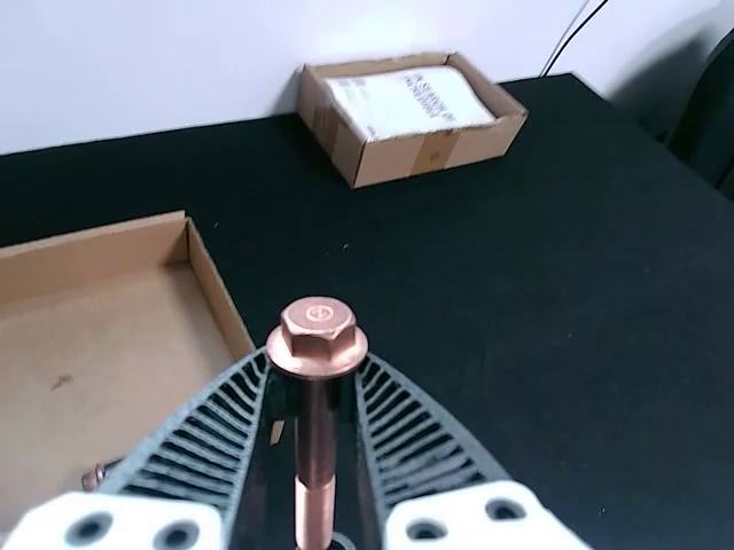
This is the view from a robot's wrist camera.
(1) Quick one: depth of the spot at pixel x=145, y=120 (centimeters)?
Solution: 42.2 centimetres.
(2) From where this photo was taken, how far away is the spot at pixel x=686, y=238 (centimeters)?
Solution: Estimated at 49.7 centimetres.
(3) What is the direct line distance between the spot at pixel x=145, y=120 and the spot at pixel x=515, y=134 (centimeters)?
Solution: I'd say 33.8 centimetres.
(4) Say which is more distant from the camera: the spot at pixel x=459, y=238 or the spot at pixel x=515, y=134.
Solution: The spot at pixel x=515, y=134 is the farther one.
